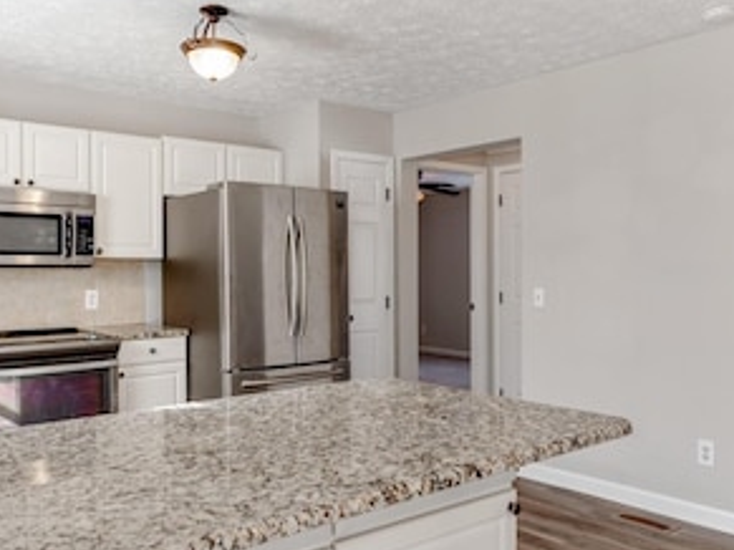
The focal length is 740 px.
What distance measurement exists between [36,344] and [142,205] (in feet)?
3.55

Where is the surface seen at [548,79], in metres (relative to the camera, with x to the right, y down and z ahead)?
(1.03, -1.13, 4.29)

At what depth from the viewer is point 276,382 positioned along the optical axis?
13.4 feet

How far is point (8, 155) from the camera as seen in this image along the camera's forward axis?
3822 mm

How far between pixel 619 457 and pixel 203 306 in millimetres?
2411

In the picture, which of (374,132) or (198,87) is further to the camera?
(374,132)

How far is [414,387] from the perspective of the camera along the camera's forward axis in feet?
7.43

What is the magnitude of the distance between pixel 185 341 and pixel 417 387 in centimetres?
236

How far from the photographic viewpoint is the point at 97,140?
4.15 meters

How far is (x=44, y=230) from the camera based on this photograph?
3867mm

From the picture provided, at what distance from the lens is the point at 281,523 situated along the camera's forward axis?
3.63ft

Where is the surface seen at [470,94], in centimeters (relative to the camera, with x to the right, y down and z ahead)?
(64, -115, 471)

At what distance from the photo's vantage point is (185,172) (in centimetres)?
448

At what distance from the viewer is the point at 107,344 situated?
3.82 m

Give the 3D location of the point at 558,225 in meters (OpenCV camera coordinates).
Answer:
(1.08, -0.28, 4.26)

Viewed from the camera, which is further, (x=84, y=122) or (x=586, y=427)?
(x=84, y=122)

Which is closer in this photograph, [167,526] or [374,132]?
[167,526]

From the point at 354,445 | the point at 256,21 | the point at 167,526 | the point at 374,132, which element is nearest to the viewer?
the point at 167,526

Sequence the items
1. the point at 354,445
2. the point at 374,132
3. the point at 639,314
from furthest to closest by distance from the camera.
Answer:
1. the point at 374,132
2. the point at 639,314
3. the point at 354,445

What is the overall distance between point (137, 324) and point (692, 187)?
3277 mm

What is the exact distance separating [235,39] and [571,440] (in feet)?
8.46

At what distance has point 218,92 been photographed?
446 cm

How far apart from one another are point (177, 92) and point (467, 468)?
12.0 ft
